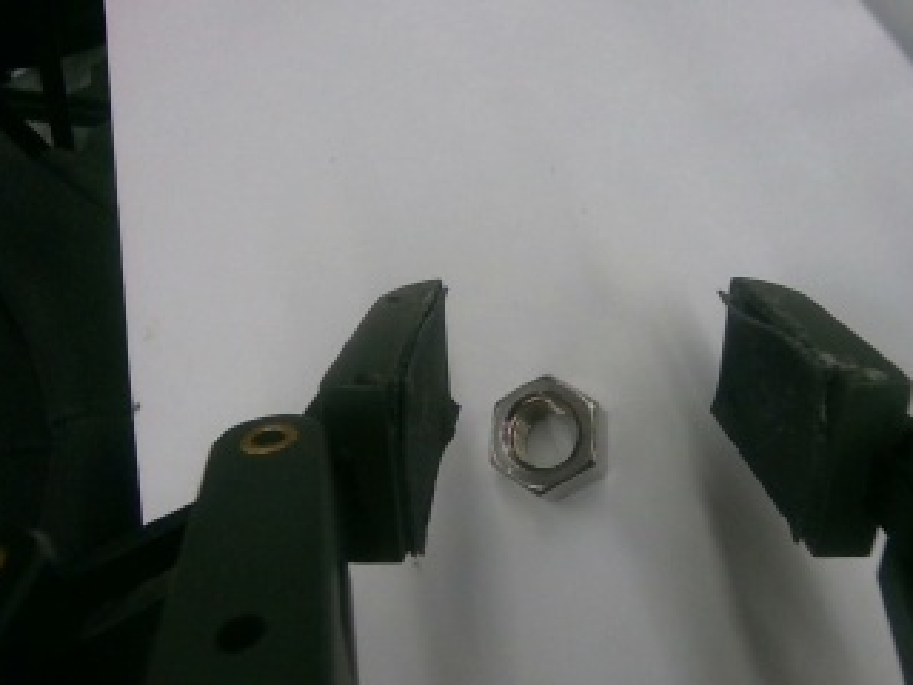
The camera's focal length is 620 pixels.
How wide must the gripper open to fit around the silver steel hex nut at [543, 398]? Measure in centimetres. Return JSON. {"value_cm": 2.0}
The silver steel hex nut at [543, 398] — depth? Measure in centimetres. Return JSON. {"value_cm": 11.8}
